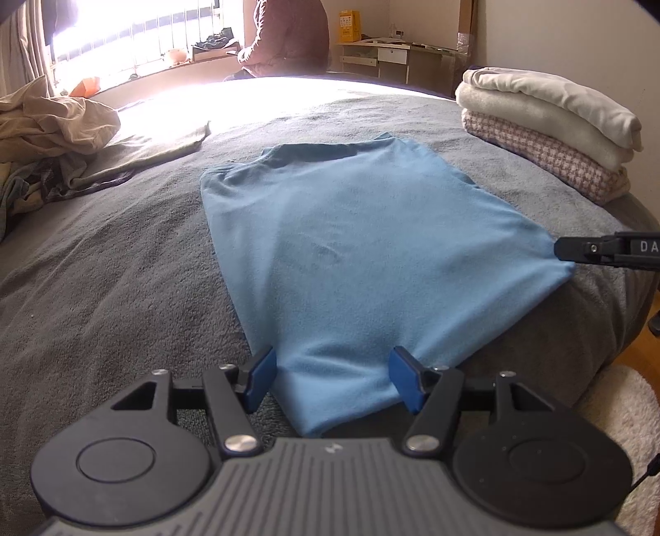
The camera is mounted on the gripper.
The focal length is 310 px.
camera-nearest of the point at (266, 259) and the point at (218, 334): point at (218, 334)
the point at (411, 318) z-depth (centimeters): 17.0
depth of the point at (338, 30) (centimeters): 177.7
